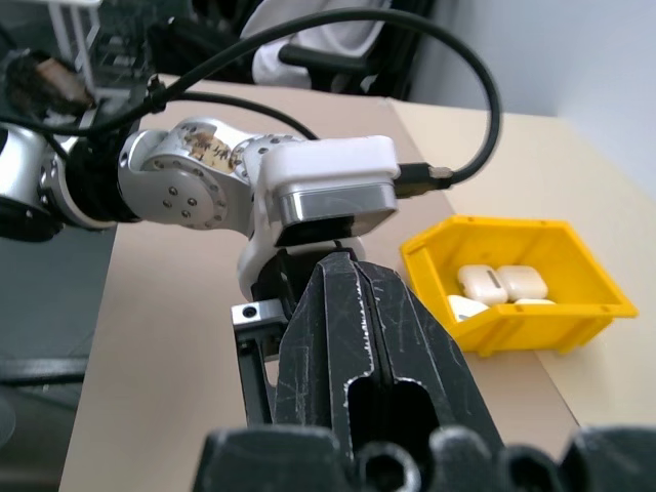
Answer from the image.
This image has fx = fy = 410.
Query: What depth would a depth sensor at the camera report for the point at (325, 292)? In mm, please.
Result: Around 71 mm
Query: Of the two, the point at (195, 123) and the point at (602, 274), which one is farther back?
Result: The point at (602, 274)
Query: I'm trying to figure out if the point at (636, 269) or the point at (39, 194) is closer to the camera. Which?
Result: The point at (39, 194)
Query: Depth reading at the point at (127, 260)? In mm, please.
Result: Around 367 mm
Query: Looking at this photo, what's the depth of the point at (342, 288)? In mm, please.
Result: Around 72 mm
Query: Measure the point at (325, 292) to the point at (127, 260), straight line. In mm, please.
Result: Around 346 mm
